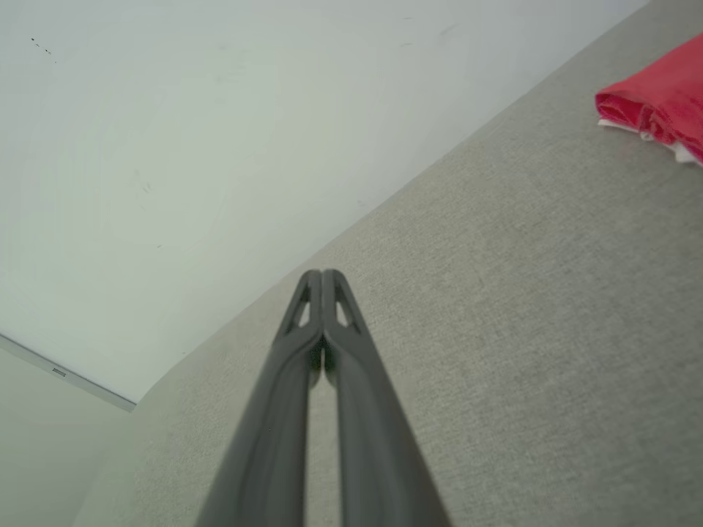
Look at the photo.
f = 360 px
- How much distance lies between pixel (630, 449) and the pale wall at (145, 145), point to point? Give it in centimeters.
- 73.3 centimetres
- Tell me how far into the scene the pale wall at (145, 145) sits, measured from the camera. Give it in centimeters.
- 61.2 centimetres
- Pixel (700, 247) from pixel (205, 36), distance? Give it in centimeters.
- 61.9 centimetres
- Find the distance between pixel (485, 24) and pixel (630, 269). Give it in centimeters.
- 47.9 centimetres
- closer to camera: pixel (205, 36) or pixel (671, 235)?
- pixel (671, 235)
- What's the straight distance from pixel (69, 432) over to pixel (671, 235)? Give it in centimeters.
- 130.2 centimetres
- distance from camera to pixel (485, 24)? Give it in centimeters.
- 51.7 centimetres
